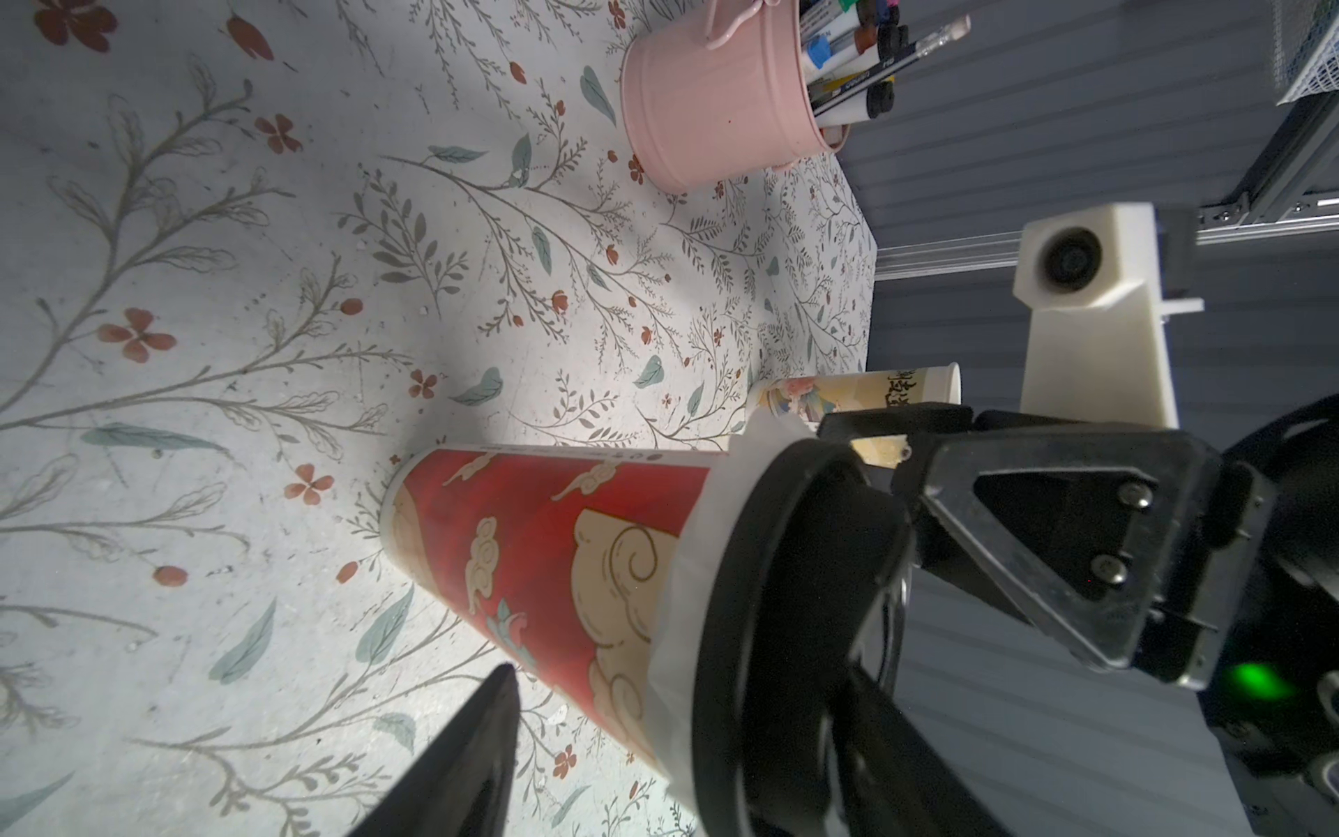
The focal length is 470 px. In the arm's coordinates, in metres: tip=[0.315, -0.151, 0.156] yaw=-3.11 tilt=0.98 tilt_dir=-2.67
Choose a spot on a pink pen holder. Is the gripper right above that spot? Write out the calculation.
Pink pen holder: pixel (718, 117)
Spot straight below the gripper: (562, 631)
Error right in the image ≈ 0.173 m
Error up in the image ≈ 0.190 m
Image right, in the arm's axes = (cos(yaw), sin(yaw)) = (cos(-3.11), sin(-3.11)) = (-1.000, -0.032)
Image up, in the arm's axes = (-sin(yaw), cos(yaw)) = (0.032, -1.000)
Move = error right · image right + error up · image up = 0.173 · (-1.000, -0.032) + 0.190 · (0.032, -1.000) = (-0.167, -0.196) m
New position = tip + move = (0.315, -0.151) + (-0.167, -0.196) = (0.148, -0.347) m
Distance to move = √((-0.167)² + (-0.196)²) = 0.257 m
Lined up (within 0.02 m)? 0.257 ≥ 0.02, so no
